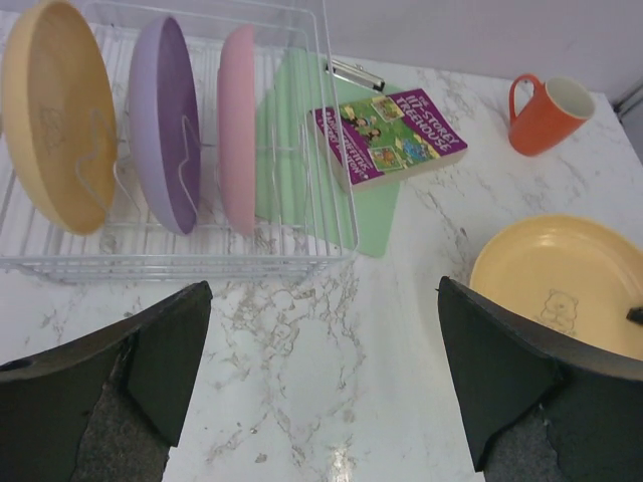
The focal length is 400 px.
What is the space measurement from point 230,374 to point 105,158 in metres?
0.257

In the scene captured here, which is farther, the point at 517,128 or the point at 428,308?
the point at 517,128

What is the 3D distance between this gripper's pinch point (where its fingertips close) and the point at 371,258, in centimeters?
33.8

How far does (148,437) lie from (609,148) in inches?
33.00

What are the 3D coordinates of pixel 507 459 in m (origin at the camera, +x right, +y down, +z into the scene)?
(0.043, 0.051, 0.092)

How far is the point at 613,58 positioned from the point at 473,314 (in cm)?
82.1

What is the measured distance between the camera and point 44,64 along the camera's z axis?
0.321 meters

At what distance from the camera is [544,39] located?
64.2 centimetres

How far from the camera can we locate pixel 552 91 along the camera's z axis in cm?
57.5

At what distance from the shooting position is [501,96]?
686 mm

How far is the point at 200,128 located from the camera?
1.667 feet

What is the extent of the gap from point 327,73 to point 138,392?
594 mm

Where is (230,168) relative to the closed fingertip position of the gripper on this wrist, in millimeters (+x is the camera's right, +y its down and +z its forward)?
(-74, -76, 159)

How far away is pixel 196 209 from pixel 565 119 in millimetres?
506

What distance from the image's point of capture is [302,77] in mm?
587

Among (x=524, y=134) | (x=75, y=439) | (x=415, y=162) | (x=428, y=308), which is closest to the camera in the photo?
(x=75, y=439)

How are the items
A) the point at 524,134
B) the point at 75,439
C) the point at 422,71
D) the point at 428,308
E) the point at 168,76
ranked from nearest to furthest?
the point at 75,439 → the point at 168,76 → the point at 428,308 → the point at 524,134 → the point at 422,71

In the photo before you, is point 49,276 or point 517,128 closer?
point 49,276

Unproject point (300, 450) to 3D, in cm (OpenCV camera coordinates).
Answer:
(-2.5, 19.9, 37.4)

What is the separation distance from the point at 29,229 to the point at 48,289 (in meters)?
0.071

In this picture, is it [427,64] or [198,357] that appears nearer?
[198,357]

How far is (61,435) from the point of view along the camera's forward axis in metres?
0.066

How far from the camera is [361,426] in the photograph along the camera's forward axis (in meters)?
0.395

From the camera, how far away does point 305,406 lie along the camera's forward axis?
39.2 centimetres

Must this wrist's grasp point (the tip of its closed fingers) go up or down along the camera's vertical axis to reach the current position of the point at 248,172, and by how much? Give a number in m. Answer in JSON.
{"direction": "up", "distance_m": 0.072}

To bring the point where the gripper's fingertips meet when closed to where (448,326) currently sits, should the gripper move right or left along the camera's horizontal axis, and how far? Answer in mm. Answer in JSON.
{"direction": "right", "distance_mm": 44}

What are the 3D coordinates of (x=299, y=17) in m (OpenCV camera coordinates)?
(-0.040, -0.326, 0.567)
